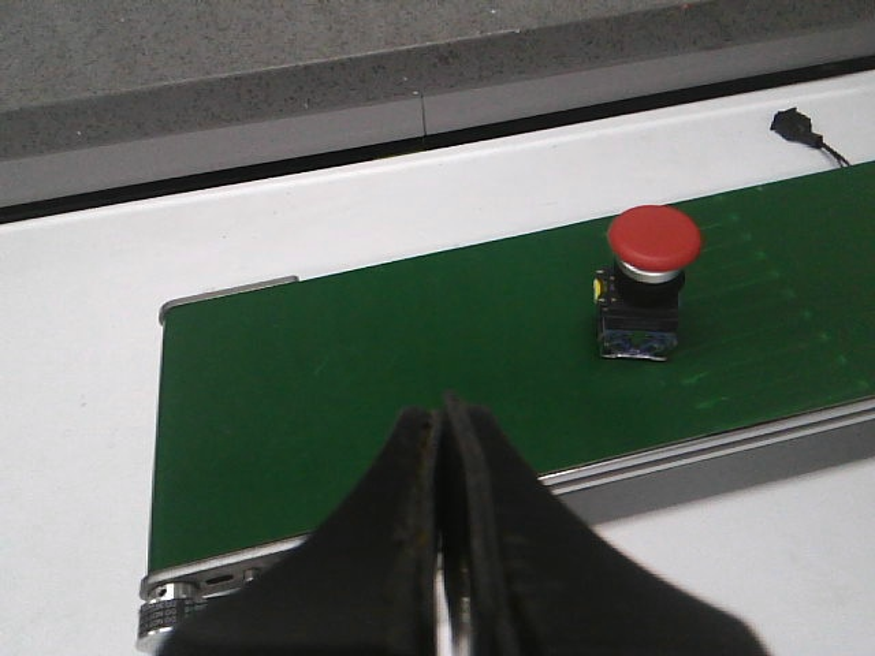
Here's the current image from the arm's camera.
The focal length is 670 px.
Tell me if the red button would slide into a 0.7 inches opening without touching the sides. Yes or no?
Answer:
no
